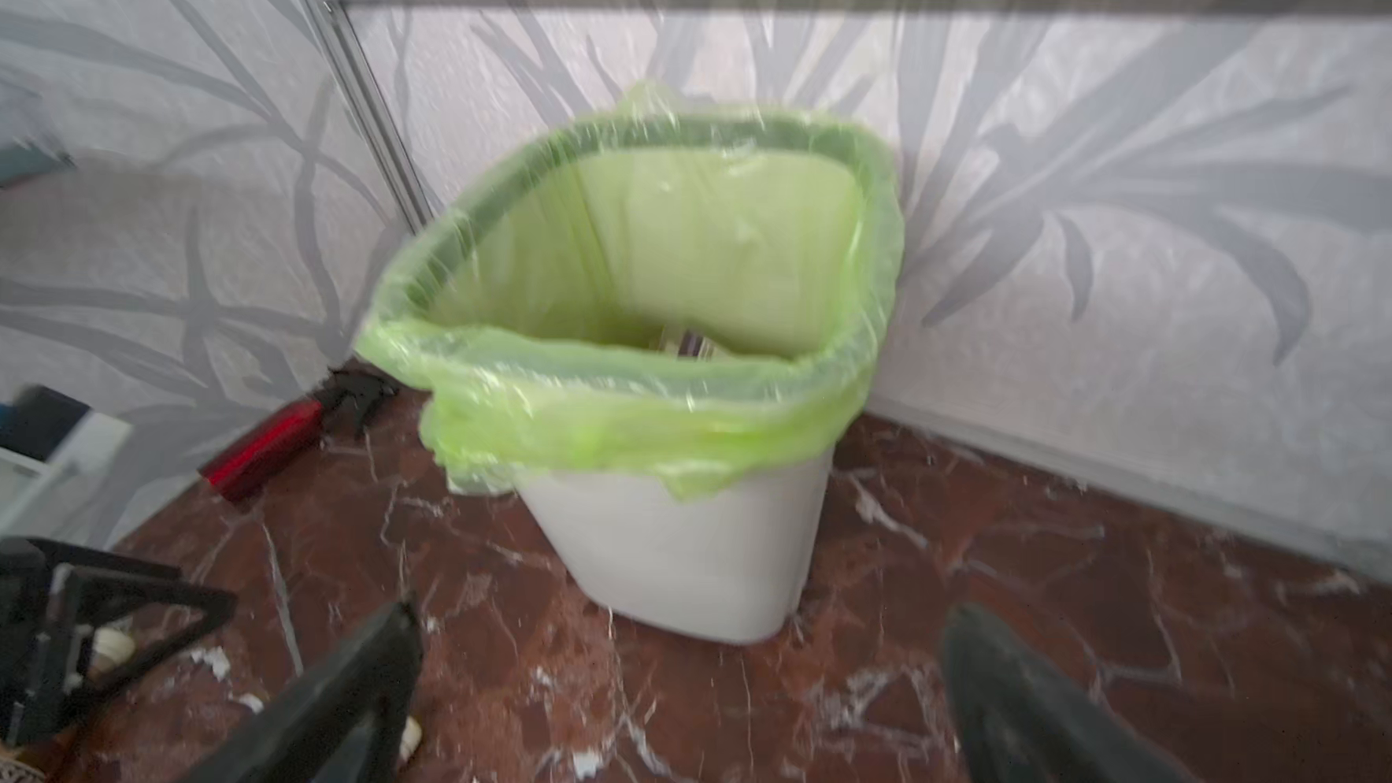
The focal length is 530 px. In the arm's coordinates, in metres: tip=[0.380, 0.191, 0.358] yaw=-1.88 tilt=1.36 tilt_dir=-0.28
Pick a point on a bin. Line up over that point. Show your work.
Bin: at (672, 549)
Going straight down, the gripper lands: below the picture
Offset right in the picture ≈ -0.020 m
Offset up in the picture ≈ 0.121 m
Picture right, in the arm's axes = (cos(yaw), sin(yaw)) = (cos(-1.88), sin(-1.88)) = (-0.304, -0.953)
Picture up, in the arm's axes = (-sin(yaw), cos(yaw)) = (0.953, -0.304)
Move = offset right × picture right + offset up × picture up = -0.020 × (-0.304, -0.953) + 0.121 × (0.953, -0.304) = (0.121, -0.018) m
Goal = tip + move = (0.380, 0.191) + (0.121, -0.018) = (0.501, 0.173) m
Distance to move = √(0.121² + (-0.018)²) = 0.122 m
Already lined up (within 0.02 m)? 0.122 ≥ 0.02, so no
